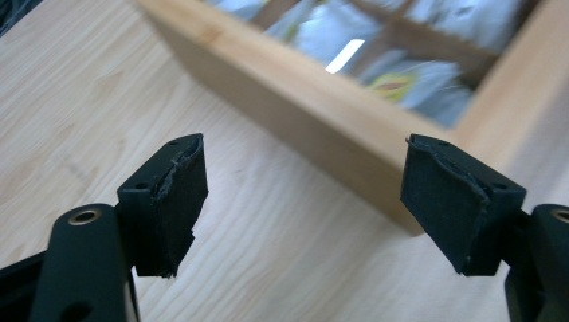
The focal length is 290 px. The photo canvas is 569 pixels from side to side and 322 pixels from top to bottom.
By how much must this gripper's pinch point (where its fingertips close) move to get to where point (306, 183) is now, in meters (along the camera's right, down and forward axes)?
(0.006, 0.014, 0.101)

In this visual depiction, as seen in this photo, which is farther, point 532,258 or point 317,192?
point 317,192

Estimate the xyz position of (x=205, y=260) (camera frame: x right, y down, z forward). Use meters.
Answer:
(-0.056, 0.071, 0.206)

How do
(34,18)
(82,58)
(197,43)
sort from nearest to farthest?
(197,43) → (82,58) → (34,18)

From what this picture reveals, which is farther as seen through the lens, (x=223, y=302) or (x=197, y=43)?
(x=223, y=302)

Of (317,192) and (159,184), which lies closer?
(159,184)

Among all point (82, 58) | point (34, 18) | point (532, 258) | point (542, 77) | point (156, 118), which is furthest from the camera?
point (34, 18)

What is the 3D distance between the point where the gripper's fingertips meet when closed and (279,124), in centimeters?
8.4

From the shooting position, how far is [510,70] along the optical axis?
12.5 cm

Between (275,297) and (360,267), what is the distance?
0.190 feet

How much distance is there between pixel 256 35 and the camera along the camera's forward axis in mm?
156

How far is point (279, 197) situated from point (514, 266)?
0.155 m

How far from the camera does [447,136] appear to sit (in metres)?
0.119

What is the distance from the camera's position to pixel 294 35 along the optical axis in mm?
178

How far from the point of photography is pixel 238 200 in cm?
21.7

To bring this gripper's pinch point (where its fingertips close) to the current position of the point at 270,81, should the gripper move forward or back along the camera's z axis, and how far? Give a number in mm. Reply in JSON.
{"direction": "forward", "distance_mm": 35}

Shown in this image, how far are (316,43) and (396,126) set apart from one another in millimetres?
78

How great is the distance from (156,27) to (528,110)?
0.221 meters

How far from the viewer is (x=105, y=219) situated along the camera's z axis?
0.221 ft

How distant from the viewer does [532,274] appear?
0.208 ft

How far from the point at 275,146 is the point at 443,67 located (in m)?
0.124

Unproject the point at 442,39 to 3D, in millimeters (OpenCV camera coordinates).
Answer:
(82, -63, 150)

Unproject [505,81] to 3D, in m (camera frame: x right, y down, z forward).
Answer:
(0.094, -0.034, 0.124)

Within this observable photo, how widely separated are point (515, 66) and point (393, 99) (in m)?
0.051

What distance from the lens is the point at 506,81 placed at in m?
0.124

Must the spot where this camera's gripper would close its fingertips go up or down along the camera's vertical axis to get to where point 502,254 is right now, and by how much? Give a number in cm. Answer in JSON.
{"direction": "down", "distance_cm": 2.1}

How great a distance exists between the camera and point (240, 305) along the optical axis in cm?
19.1
